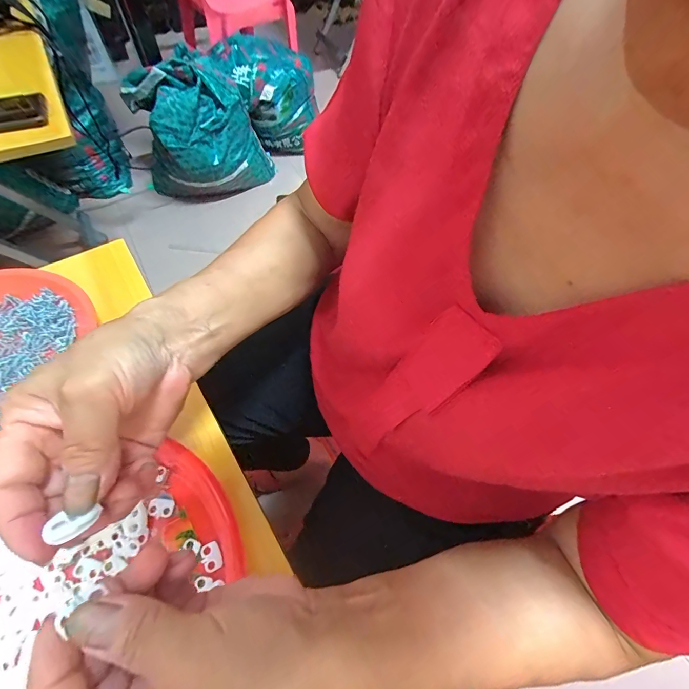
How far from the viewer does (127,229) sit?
1.047 meters

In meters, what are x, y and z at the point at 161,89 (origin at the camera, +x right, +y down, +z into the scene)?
(-0.442, -0.616, 0.849)

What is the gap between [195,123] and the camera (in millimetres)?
937

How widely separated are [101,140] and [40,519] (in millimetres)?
1191

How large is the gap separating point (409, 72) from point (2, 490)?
0.925 feet

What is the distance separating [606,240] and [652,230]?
15 mm

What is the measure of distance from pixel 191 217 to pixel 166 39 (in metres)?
1.060

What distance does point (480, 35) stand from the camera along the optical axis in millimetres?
156

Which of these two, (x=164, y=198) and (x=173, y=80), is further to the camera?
(x=164, y=198)

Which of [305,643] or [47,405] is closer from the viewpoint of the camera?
[305,643]

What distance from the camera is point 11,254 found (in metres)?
0.715

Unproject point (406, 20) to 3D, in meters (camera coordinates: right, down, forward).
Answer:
(0.031, -0.165, 0.179)

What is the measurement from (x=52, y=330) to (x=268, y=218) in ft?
0.754

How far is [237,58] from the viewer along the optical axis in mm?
1019

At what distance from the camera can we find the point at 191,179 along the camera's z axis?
3.327 feet

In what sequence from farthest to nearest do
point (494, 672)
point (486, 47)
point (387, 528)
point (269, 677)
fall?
point (387, 528), point (494, 672), point (486, 47), point (269, 677)

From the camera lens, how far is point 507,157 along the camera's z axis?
0.152m

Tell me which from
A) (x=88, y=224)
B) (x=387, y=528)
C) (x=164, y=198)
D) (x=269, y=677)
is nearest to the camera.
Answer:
(x=269, y=677)

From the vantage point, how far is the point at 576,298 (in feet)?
0.509

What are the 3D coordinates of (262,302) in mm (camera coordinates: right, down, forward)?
(-65, -34, 280)

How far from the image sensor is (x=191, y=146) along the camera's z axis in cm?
94.6

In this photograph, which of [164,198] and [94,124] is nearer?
[94,124]

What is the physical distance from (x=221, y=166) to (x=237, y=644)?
1124 millimetres
